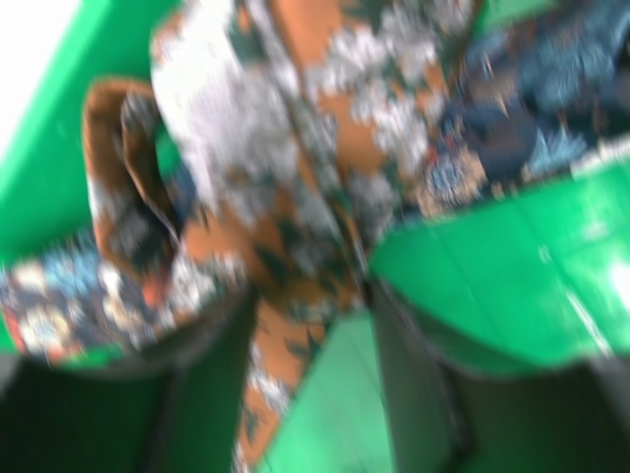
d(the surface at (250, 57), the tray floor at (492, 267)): 104 mm
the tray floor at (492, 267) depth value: 133 mm
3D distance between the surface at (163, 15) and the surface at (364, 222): 99 mm
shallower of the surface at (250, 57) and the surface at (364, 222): the surface at (250, 57)
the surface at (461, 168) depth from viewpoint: 123 mm
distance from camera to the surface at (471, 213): 134 mm
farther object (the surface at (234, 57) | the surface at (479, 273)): the surface at (479, 273)
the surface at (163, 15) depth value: 131 mm
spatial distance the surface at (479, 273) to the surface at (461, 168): 39 mm
